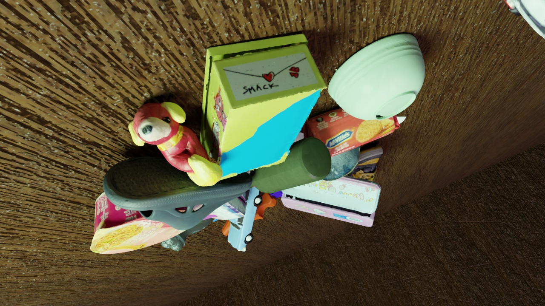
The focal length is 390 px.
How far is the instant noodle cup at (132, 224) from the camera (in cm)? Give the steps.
Edges: (98, 196), (176, 235)
Real span across the line of sight ≈ 15.1 cm
Span in the image = √((176 − 98)² + (235 − 196)²) = 87 px
Distance = focal length × real span ÷ span in the image = 390 × 15.1 ÷ 87 = 67.7 cm
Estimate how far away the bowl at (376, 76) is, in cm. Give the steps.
Edges: (330, 80), (424, 80)
Real span across the line of sight ≈ 14.2 cm
Span in the image = 424 − 330 = 94 px
Distance = focal length × real span ÷ span in the image = 390 × 14.2 ÷ 94 = 58.9 cm
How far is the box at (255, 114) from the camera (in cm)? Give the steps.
Edges: (262, 38), (262, 167)
Real span across the line of sight ≈ 16.9 cm
Span in the image = 167 − 38 = 129 px
Distance = focal length × real span ÷ span in the image = 390 × 16.9 ÷ 129 = 51.1 cm
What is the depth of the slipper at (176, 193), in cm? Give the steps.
Edges: (108, 171), (241, 195)
Real span across the line of sight ≈ 20.7 cm
Span in the image = √((241 − 108)² + (195 − 171)²) = 135 px
Distance = focal length × real span ÷ span in the image = 390 × 20.7 ÷ 135 = 59.8 cm
